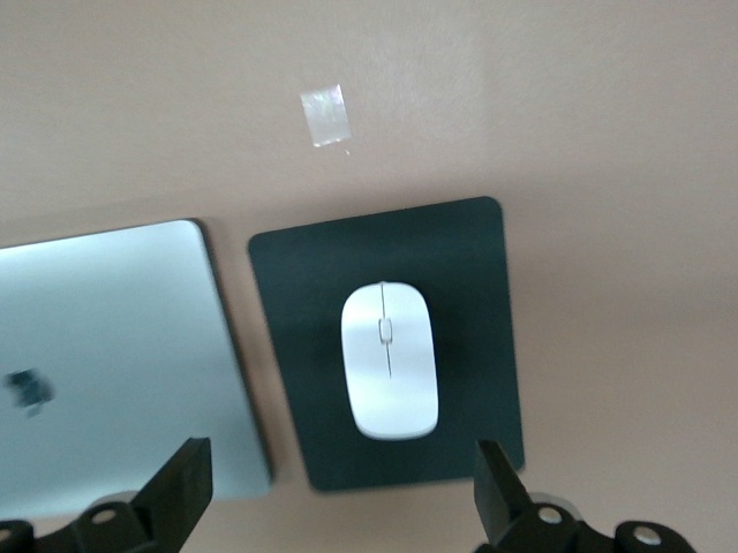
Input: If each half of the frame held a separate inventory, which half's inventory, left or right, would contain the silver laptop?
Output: left
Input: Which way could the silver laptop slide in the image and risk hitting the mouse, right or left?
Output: right
